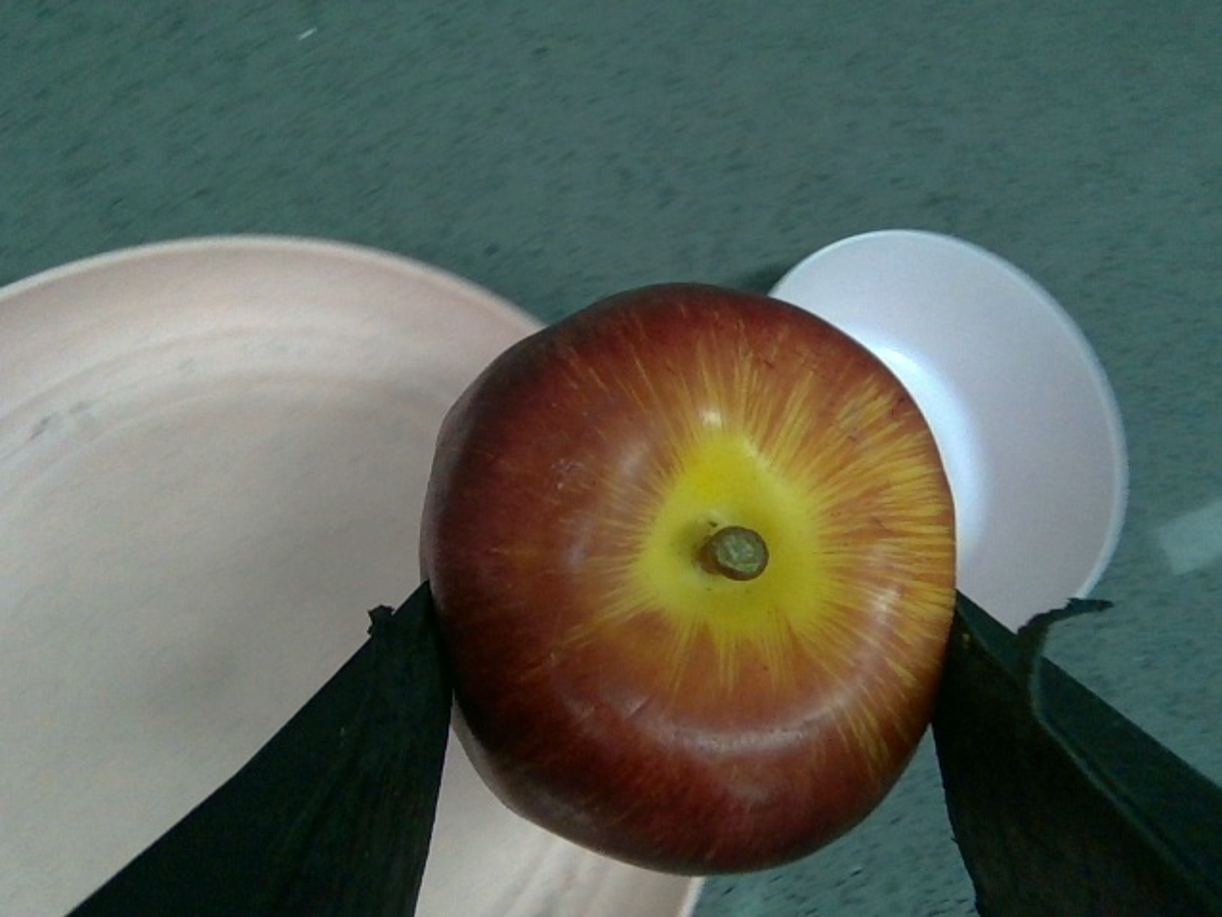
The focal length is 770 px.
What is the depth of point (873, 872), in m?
0.219
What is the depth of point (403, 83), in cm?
24.6
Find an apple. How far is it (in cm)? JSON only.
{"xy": [690, 526], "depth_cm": 8.6}
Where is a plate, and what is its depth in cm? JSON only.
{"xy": [222, 405], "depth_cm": 19.6}
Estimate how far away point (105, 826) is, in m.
0.169
